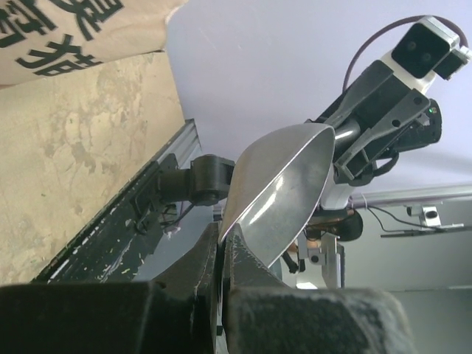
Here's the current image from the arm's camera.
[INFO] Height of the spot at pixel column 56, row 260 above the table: 0.0 centimetres.
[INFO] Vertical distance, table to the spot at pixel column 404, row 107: 37.8 centimetres.
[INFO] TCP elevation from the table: 23.3 centimetres.
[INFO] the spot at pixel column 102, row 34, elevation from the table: 19.6 centimetres.
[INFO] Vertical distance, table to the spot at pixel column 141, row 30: 21.0 centimetres.
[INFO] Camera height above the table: 27.3 centimetres.
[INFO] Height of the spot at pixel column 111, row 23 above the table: 20.1 centimetres.
